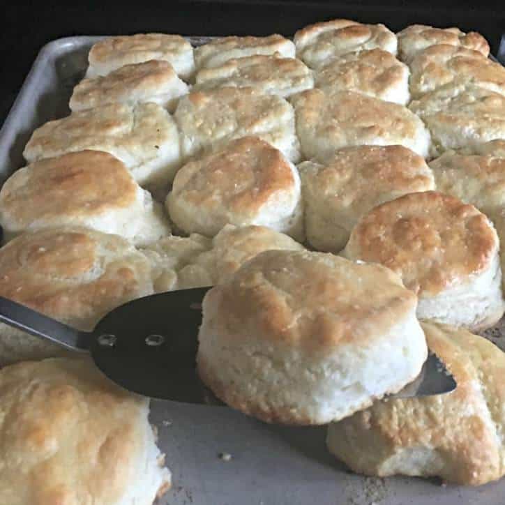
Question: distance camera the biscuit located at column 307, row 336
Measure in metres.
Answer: 0.307 m.

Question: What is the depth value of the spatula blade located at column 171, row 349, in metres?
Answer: 0.339 m.

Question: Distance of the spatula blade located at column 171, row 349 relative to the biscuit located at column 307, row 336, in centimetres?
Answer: 5.4 cm.

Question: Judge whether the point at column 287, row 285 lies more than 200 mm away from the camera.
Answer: Yes.

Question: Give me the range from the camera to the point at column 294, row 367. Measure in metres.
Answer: 0.308 m.

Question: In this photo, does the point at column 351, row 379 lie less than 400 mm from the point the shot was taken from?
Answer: Yes.

